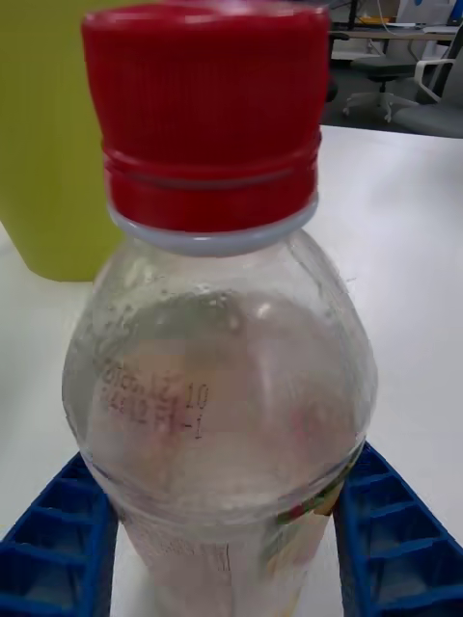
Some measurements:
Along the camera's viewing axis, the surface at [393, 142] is 24 inches out.
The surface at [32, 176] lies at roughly 11 inches from the camera.
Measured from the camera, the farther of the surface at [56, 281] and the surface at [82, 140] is the surface at [56, 281].
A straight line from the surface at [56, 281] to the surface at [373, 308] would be 11 inches long.
